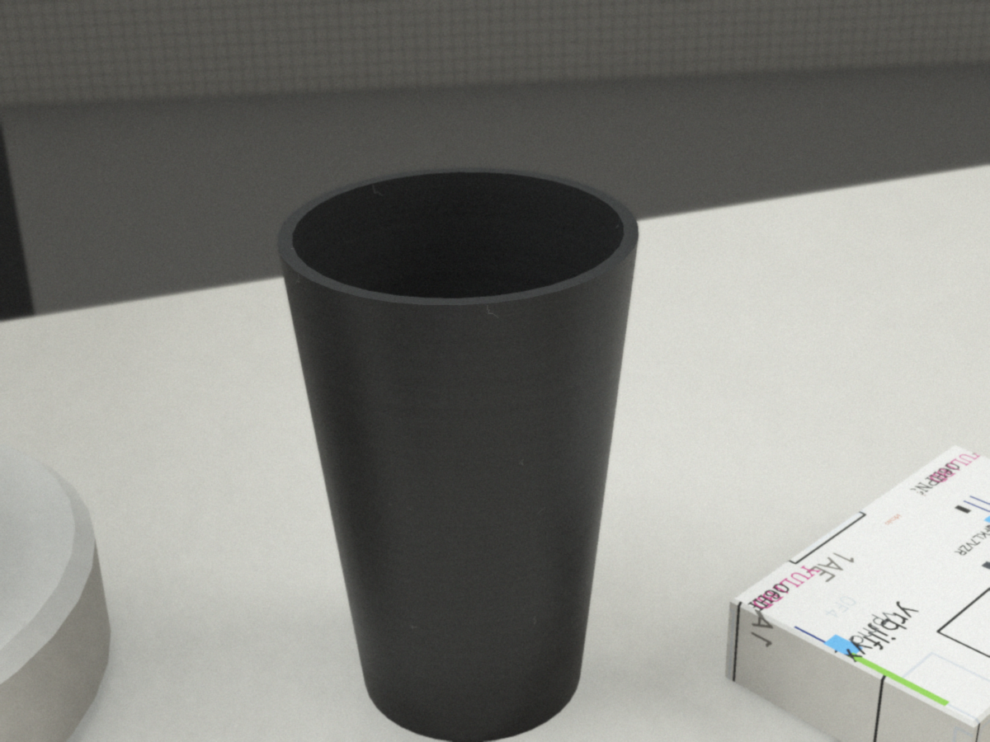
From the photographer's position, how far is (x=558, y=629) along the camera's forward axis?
1.080ft

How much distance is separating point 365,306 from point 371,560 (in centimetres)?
6.4

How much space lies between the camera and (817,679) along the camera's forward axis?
0.332 metres

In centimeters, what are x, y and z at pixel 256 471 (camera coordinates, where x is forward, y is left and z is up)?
(44.1, 6.9, -2.9)

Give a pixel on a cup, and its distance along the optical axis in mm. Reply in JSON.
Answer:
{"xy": [464, 428], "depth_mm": 290}

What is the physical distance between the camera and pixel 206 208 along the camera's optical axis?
3.159 meters

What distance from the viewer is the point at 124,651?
0.368 metres

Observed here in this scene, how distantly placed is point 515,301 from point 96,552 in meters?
0.136

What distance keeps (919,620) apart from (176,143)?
11.013ft

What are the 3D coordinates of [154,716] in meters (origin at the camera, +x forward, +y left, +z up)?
(0.347, 0.078, -0.079)

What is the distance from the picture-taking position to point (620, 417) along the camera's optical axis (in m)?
0.466

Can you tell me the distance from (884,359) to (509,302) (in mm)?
254

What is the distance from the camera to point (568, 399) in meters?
0.296

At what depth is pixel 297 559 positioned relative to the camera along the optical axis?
40.1cm

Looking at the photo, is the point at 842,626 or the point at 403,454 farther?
the point at 842,626

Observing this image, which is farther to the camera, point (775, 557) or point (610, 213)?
point (775, 557)

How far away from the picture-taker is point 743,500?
0.422m

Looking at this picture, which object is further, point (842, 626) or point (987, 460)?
point (987, 460)
